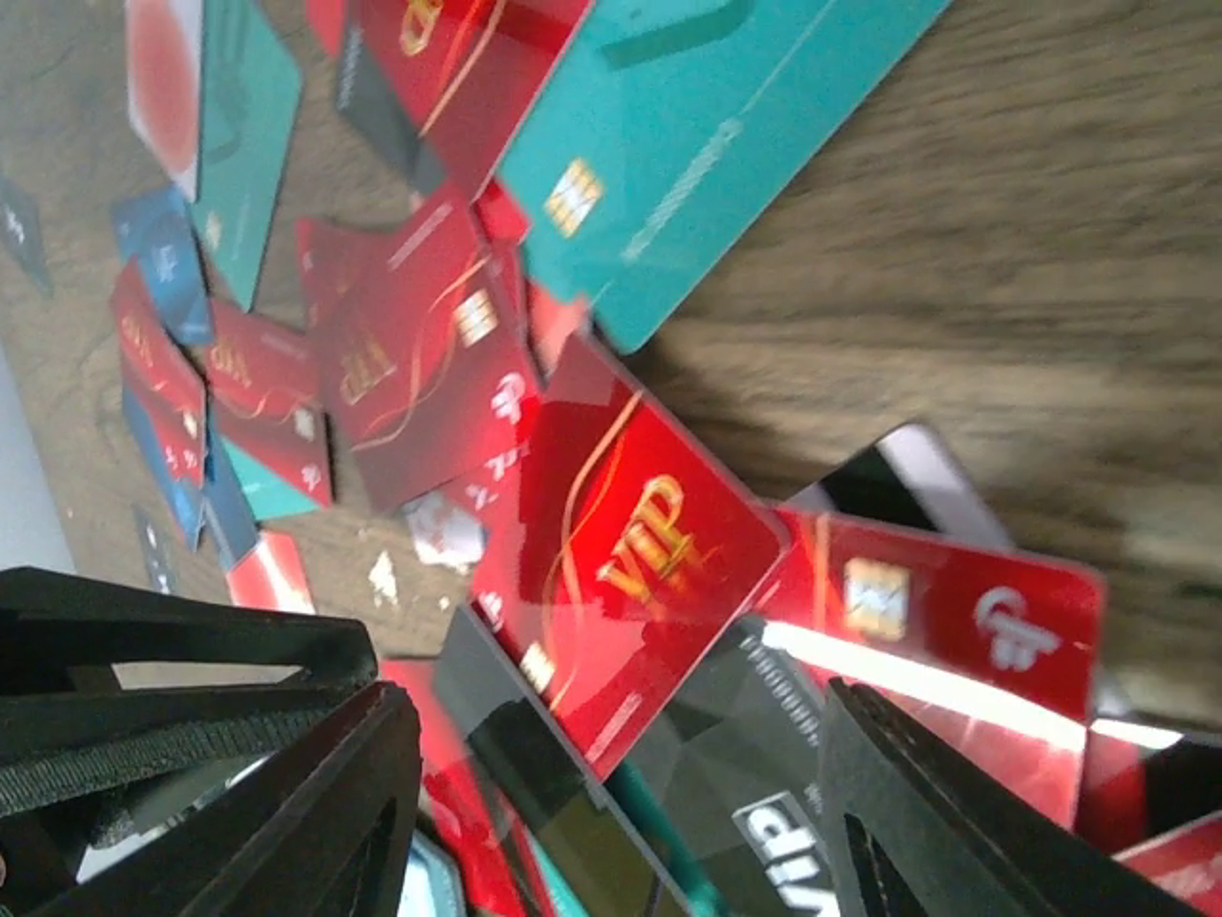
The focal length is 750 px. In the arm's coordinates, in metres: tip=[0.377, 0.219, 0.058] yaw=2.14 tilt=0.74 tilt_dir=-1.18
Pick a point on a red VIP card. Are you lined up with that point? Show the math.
Red VIP card: pixel (631, 549)
Where the gripper would land, going straight down: (764, 623)
Gap right in the picture ≈ -0.028 m
Gap up in the picture ≈ 0.005 m
Picture right, in the arm's axes = (cos(yaw), sin(yaw)) = (cos(2.14), sin(2.14)) = (-0.539, 0.842)
Picture up, in the arm's axes = (-sin(yaw), cos(yaw)) = (-0.842, -0.539)
Move = gap right × picture right + gap up × picture up = -0.028 × (-0.539, 0.842) + 0.005 × (-0.842, -0.539) = (0.011, -0.026) m
Target = tip + move = (0.377, 0.219) + (0.011, -0.026) = (0.388, 0.193) m
Length of the move = √(0.011² + (-0.026)²) = 0.028 m
Lined up (within 0.02 m)? 0.028 ≥ 0.02, so no
